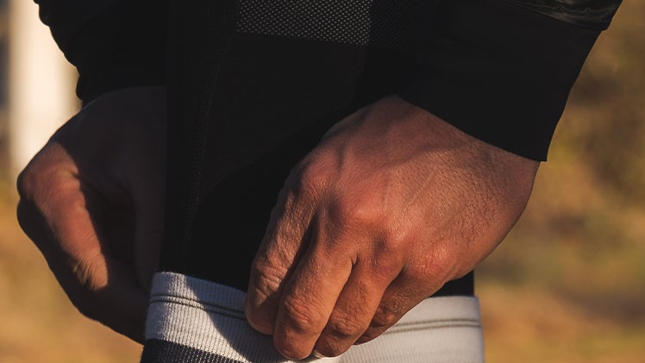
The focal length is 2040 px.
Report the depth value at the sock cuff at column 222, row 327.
The sock cuff at column 222, row 327 sits about 41.9 in away.
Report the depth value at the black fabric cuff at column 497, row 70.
The black fabric cuff at column 497, row 70 sits about 39.0 in away.
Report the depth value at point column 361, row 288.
Point column 361, row 288 sits about 39.4 in away.
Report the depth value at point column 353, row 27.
Point column 353, row 27 sits about 42.3 in away.
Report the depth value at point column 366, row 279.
Point column 366, row 279 sits about 39.2 in away.
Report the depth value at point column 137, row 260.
Point column 137, row 260 sits about 47.1 in away.
